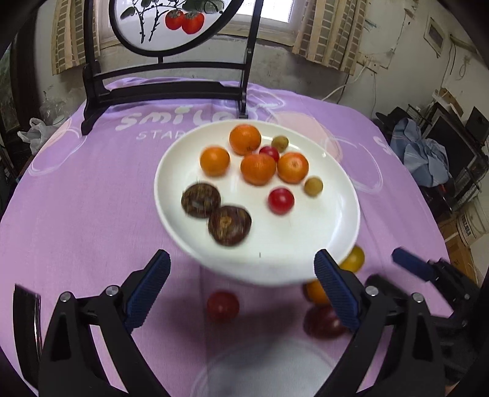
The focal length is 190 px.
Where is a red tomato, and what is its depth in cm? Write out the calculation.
Pixel: (281, 200)
Opposite edges: (269, 206), (292, 194)
Size in the image = √((292 - 269)² + (206 - 194)²) = 26 px
Physical size ≈ 3.0 cm
Distance from the camera = focal length · physical size / size in the image = 190 · 3.0 / 26 = 21.9 cm
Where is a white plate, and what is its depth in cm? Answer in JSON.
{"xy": [277, 253], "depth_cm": 18.9}
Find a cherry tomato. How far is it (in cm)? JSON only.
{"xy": [223, 304], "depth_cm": 13.7}
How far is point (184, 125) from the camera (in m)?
0.302
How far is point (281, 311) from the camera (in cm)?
15.7
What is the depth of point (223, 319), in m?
0.134
